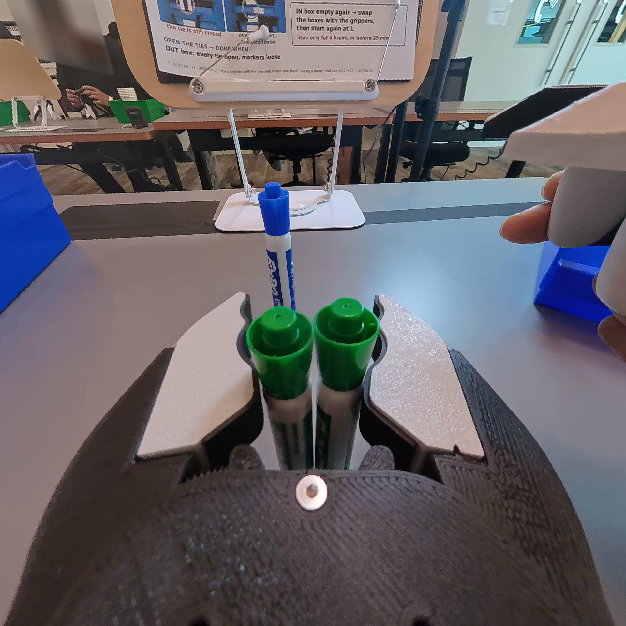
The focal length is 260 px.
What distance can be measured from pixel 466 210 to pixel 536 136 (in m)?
0.436

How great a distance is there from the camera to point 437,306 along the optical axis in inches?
10.09

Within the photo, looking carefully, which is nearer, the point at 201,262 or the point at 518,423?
the point at 518,423

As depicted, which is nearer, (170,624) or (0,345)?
(170,624)

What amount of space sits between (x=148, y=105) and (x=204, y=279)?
1.887 m

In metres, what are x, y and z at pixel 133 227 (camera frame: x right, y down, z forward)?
(-0.269, -0.129, 0.395)

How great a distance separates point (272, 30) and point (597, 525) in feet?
1.558

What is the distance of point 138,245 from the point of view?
0.353 meters

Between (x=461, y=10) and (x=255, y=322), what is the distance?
2.447 ft

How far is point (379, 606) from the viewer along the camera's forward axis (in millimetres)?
38

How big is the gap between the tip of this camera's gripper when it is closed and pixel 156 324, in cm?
17.4

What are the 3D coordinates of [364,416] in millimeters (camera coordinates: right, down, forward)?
(15, 30, 76)

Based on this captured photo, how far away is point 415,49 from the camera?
0.989 feet

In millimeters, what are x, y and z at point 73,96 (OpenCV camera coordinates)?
(-1531, -1385, 1679)

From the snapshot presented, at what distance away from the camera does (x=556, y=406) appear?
0.179 meters

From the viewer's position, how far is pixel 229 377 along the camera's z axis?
7.9cm

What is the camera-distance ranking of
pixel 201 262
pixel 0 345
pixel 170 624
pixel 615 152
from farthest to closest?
pixel 201 262, pixel 0 345, pixel 615 152, pixel 170 624

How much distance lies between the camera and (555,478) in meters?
0.056

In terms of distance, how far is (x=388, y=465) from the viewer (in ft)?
0.188

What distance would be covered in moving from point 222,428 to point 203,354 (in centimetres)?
3.0

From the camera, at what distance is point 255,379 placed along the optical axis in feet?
0.250

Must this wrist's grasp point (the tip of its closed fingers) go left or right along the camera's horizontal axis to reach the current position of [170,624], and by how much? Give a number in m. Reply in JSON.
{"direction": "left", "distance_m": 0.019}

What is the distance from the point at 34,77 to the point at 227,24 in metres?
1.862

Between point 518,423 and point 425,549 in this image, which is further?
point 518,423

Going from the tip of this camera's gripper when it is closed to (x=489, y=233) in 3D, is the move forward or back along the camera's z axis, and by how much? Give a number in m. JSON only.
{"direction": "forward", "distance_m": 0.229}

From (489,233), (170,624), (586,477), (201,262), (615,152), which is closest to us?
(170,624)

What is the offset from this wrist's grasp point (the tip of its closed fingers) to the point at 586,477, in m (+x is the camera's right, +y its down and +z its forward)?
(0.154, 0.101, 0.003)
